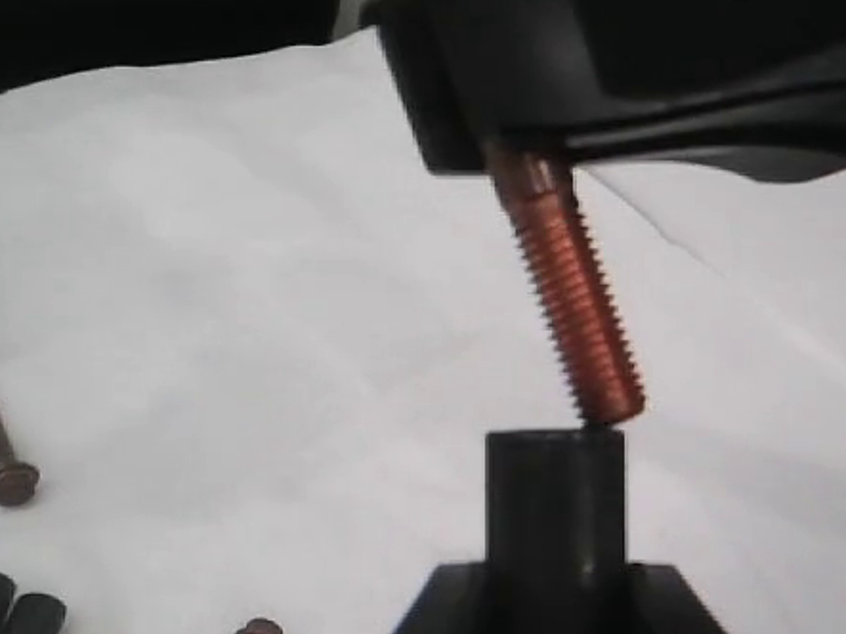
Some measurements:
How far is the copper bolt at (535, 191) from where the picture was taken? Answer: roughly 109 millimetres
